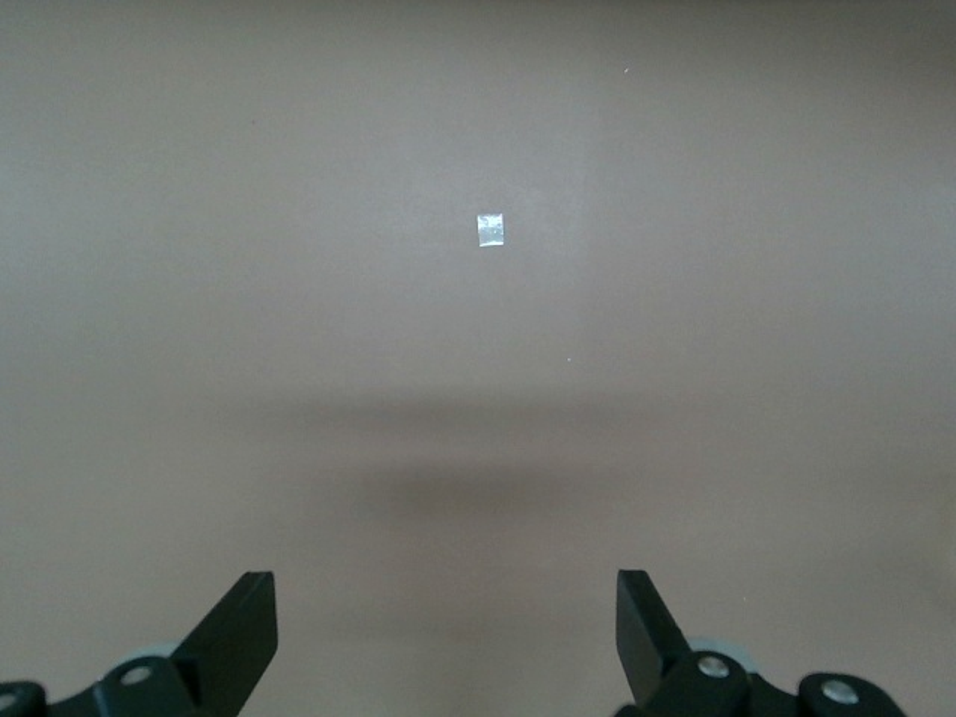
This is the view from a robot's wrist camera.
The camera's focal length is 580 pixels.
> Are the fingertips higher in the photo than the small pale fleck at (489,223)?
no
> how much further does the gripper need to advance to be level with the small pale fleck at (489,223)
about 41.2 centimetres
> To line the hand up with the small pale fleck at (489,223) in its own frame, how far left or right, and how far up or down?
1.6 centimetres to the right; 16.4 centimetres up
